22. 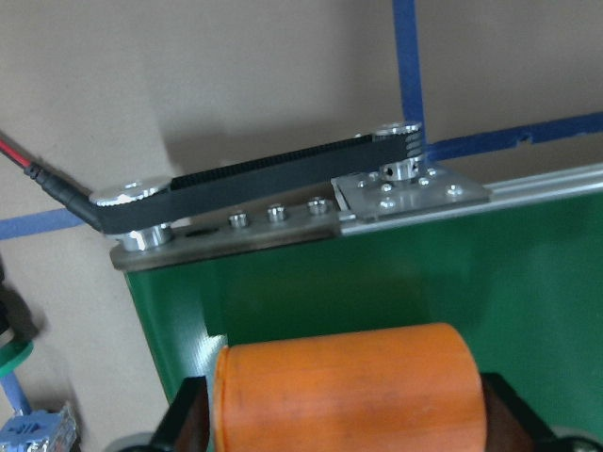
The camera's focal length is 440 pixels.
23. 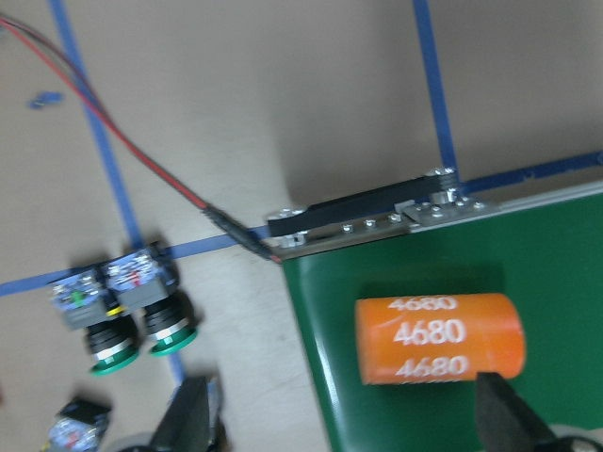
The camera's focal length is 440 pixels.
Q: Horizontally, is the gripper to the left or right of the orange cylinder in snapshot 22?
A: Left
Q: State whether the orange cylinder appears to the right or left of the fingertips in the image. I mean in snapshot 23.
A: Right
